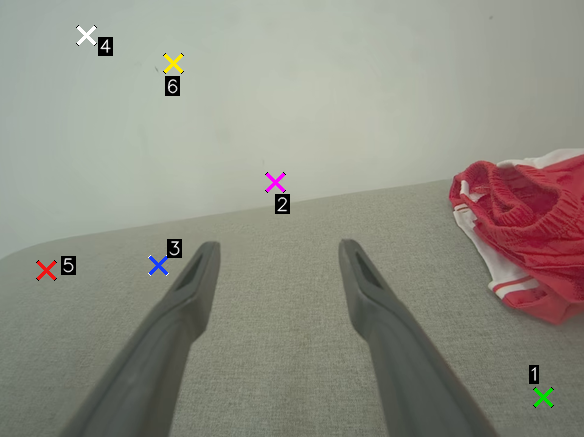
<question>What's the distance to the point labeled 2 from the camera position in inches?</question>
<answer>approximately 25.3 inches</answer>
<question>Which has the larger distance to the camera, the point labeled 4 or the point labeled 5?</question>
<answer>the point labeled 4</answer>
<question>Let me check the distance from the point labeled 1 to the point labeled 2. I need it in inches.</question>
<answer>approximately 21.5 inches</answer>
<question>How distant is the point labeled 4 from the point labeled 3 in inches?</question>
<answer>approximately 20.1 inches</answer>
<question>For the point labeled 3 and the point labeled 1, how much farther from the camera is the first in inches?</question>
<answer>approximately 7.9 inches</answer>
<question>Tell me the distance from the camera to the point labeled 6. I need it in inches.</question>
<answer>approximately 22.5 inches</answer>
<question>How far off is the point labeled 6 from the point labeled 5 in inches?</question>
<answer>approximately 16.4 inches</answer>
